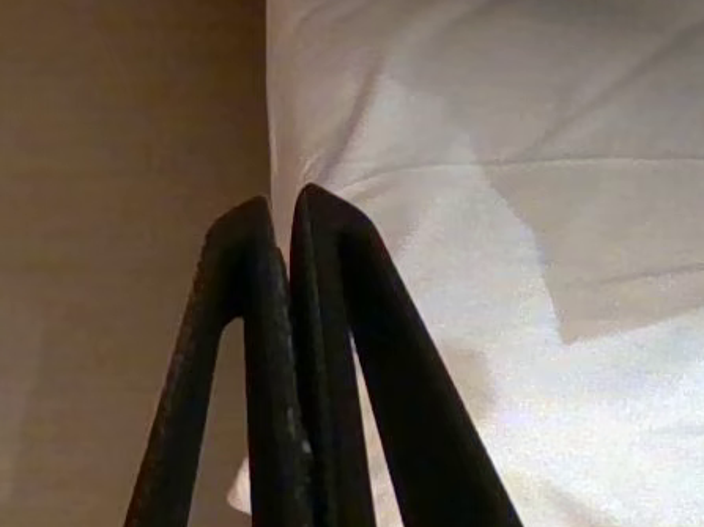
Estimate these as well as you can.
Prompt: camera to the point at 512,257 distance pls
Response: 19.3 inches

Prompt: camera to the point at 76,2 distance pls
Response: 64.5 inches

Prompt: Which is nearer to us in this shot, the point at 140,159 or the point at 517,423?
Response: the point at 517,423

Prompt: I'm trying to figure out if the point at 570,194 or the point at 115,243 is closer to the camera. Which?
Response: the point at 570,194

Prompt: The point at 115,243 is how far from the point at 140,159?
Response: 6.4 inches

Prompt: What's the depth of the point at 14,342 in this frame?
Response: 45.8 inches

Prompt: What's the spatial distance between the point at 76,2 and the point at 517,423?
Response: 54.8 inches

